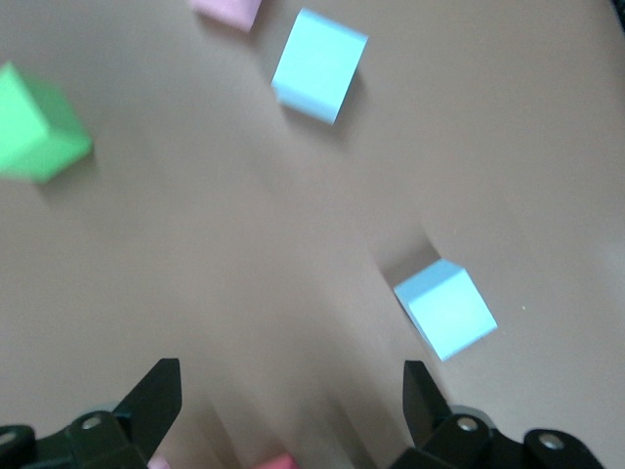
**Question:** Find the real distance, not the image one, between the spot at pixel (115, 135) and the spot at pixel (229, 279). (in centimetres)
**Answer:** 18.0 centimetres

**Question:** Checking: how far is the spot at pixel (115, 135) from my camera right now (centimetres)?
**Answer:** 36.9 centimetres

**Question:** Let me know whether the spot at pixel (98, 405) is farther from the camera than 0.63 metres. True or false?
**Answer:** false

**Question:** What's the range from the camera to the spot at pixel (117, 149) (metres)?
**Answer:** 0.370 metres

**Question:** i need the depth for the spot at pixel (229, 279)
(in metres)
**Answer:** 0.386 metres

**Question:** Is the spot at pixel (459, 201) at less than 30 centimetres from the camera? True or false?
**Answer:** false

